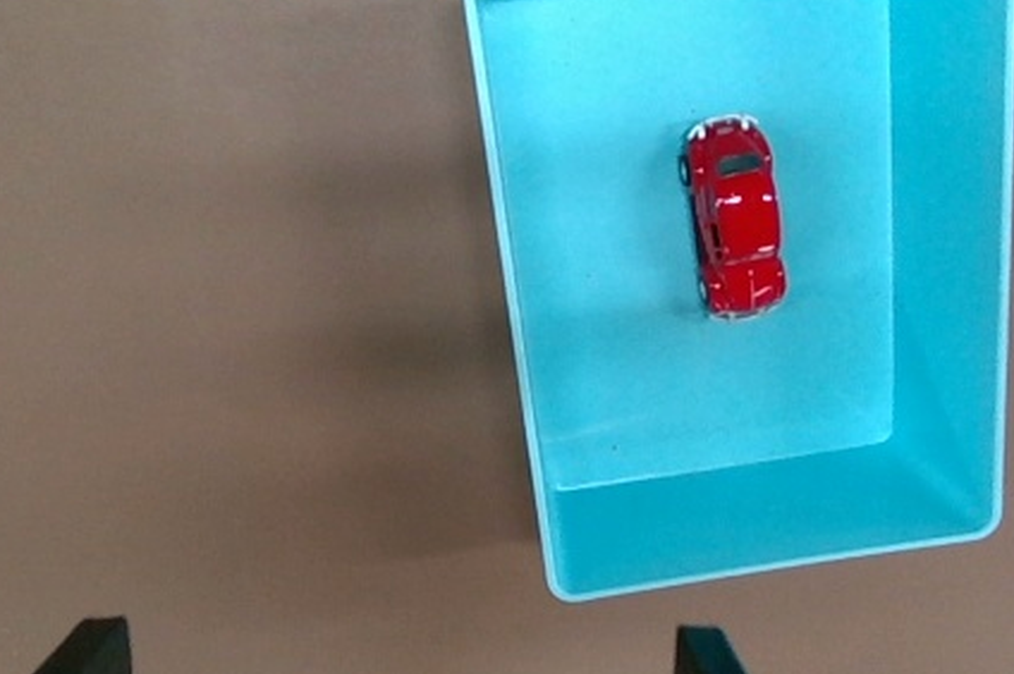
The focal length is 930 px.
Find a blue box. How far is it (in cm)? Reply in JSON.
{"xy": [831, 426], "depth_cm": 56.5}
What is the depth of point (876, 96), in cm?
50.8
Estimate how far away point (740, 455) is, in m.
0.569
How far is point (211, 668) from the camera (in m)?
0.602
